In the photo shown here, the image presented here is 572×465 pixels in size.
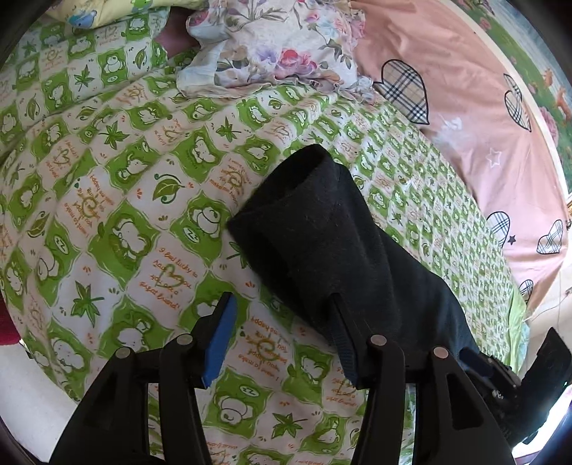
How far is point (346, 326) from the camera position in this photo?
3.40 inches

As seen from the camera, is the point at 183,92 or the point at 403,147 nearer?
the point at 183,92

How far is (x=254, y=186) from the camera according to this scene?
183 millimetres

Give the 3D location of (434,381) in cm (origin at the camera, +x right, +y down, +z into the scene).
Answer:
(5.2, 4.7, 4.9)

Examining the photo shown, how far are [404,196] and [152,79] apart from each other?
398mm

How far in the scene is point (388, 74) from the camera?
397 mm

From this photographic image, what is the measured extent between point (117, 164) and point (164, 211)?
0.06 metres

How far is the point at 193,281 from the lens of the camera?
0.13m

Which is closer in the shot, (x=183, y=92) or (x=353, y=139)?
(x=183, y=92)

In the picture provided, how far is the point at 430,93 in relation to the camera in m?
0.36

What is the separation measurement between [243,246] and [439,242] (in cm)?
36.7

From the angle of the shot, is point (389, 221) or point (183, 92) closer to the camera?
point (183, 92)

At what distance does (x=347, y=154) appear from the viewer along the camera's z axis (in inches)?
11.13

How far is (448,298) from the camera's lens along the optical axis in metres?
0.23

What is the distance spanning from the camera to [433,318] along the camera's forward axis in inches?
7.84

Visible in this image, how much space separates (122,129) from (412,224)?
1.251 feet

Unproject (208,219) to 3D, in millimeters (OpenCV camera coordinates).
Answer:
(-53, -15, 155)

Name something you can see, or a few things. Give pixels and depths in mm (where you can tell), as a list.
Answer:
- crumpled floral cloth (272, 47)
- bed (117, 200): 119 mm
